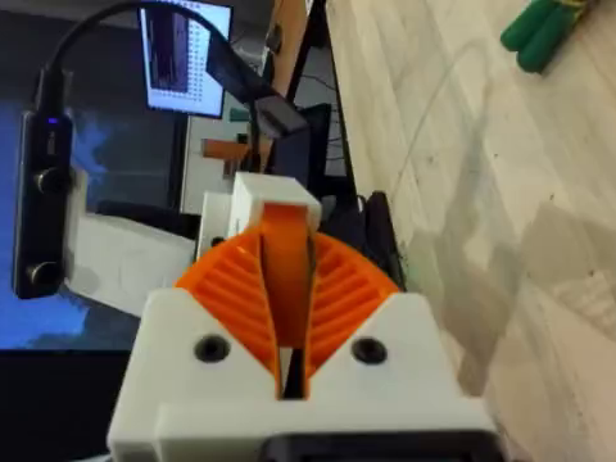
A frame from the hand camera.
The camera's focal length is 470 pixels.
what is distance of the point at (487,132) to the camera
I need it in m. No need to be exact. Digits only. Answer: 0.34
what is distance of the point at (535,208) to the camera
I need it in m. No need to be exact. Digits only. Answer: 0.29
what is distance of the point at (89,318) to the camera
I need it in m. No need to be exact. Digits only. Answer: 2.05
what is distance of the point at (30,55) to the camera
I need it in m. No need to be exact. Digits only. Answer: 2.28
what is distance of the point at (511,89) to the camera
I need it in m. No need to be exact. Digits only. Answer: 0.32
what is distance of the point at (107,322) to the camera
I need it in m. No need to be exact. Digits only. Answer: 2.07
